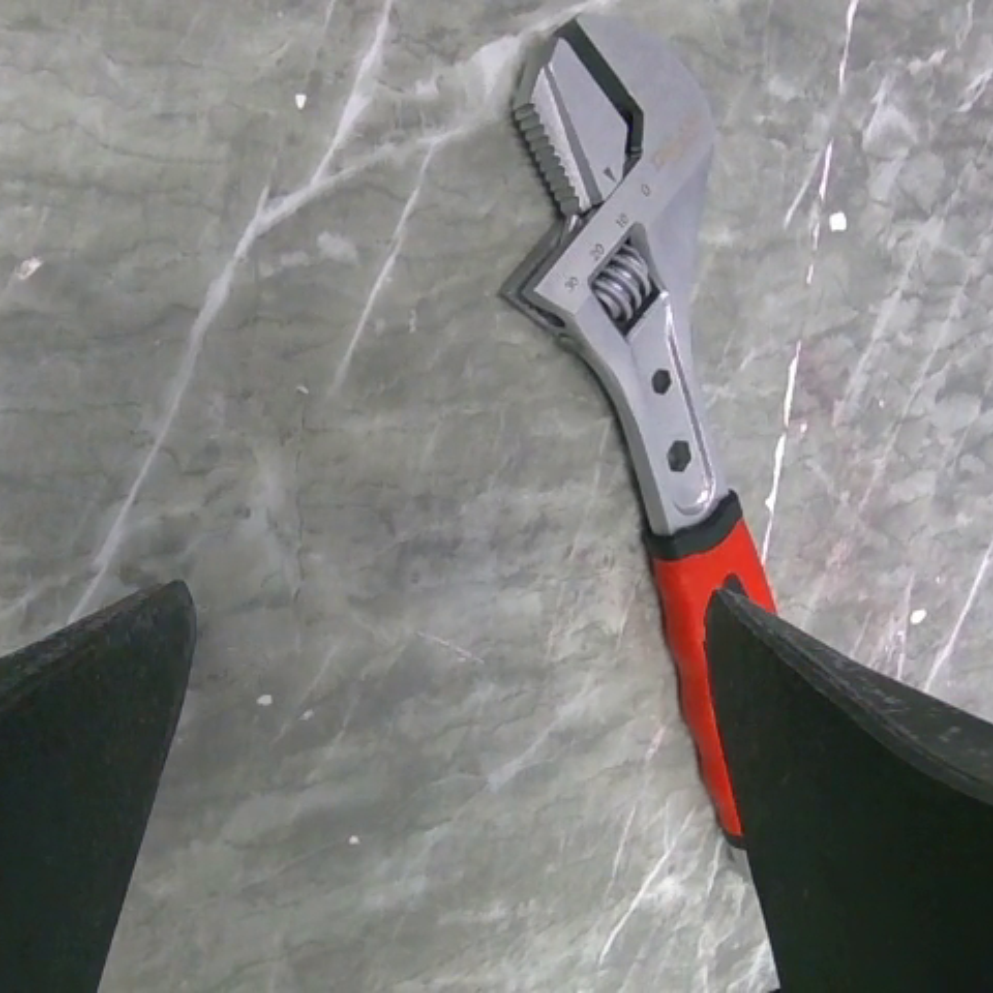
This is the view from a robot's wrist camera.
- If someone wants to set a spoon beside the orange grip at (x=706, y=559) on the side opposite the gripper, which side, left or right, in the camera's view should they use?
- Right
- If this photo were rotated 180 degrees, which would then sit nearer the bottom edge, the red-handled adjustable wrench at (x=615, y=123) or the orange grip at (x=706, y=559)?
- The red-handled adjustable wrench
